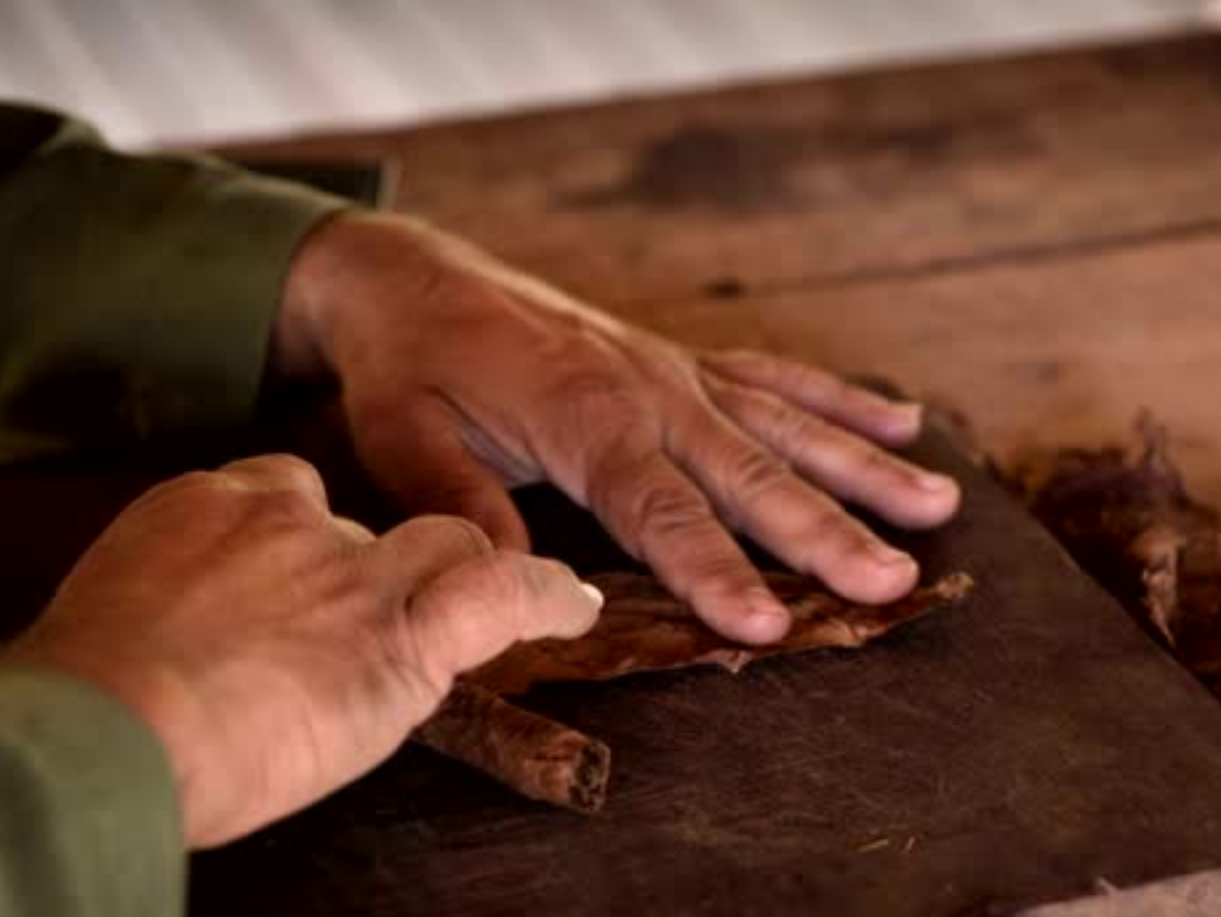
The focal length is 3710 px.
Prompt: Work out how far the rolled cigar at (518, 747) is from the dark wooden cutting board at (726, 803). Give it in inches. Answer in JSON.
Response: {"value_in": 2.3}

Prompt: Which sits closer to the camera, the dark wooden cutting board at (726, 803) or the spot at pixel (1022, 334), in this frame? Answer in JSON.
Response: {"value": "dark wooden cutting board at (726, 803)"}

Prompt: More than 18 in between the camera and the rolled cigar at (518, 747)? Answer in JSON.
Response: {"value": true}

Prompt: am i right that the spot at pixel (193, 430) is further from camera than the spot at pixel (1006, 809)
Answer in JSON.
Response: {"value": true}

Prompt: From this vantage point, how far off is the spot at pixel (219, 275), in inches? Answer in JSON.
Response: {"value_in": 48.4}

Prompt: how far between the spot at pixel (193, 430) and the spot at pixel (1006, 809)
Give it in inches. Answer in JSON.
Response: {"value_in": 13.6}

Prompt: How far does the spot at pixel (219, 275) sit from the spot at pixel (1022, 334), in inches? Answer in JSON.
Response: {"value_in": 11.5}

